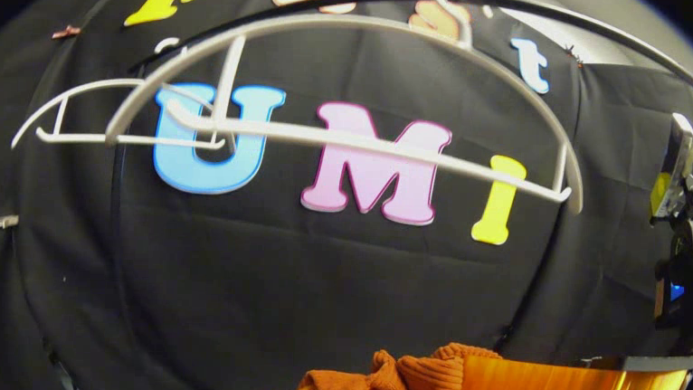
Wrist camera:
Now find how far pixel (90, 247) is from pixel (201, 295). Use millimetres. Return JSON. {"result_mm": 387}
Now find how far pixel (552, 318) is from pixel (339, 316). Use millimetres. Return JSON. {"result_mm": 804}
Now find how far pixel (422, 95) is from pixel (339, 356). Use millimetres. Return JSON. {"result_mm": 866}
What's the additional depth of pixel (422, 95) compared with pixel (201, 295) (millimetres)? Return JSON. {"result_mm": 109}
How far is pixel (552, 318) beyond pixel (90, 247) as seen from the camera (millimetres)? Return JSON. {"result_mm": 213}
